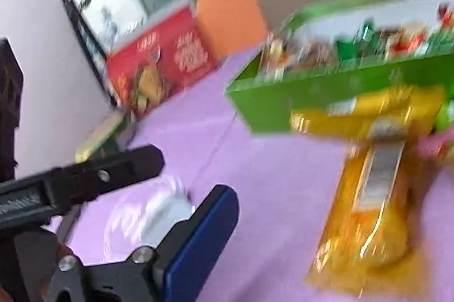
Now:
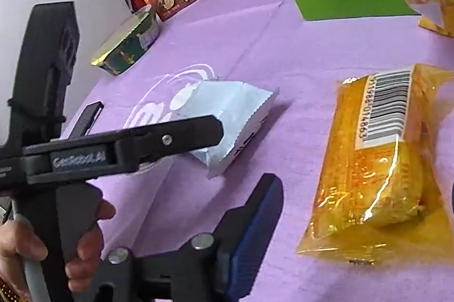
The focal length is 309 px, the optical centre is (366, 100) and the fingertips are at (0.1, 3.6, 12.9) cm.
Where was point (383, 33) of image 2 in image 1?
[316, 152]
